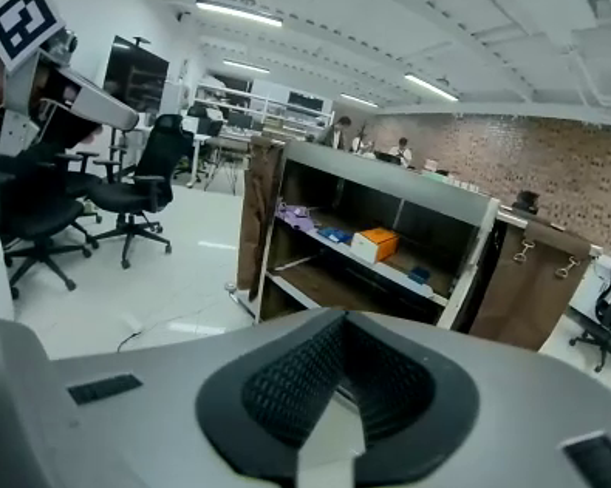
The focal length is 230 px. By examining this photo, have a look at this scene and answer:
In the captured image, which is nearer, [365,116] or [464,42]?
[464,42]

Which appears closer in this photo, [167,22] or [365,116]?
[167,22]

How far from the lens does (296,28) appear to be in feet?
8.53

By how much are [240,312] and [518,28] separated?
3.57 meters

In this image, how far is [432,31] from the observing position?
71.69 inches

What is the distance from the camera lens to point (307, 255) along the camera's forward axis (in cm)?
129.6

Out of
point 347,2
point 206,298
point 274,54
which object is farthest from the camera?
point 274,54

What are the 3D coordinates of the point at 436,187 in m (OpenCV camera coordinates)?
(0.331, -0.135, 0.515)

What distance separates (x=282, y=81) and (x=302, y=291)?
5189 mm

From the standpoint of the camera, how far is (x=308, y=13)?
228.1cm

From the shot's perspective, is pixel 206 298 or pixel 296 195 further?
pixel 206 298

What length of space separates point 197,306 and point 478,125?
15.775 ft

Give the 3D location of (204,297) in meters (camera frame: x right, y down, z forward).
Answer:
(-0.653, 0.356, 1.523)

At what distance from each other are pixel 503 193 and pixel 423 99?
269.5cm

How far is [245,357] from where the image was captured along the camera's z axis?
0.272ft

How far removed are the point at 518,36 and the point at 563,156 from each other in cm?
185.8

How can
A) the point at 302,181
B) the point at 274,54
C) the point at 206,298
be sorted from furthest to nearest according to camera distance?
the point at 274,54
the point at 206,298
the point at 302,181

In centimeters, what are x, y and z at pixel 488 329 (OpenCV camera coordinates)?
(49.5, 26.8, 53.3)

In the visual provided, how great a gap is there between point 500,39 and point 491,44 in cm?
19.0

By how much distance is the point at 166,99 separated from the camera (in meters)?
3.03

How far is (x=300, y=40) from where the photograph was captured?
3.23 meters

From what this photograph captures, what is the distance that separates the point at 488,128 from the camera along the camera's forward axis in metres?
2.95

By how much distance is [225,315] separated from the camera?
1423 millimetres
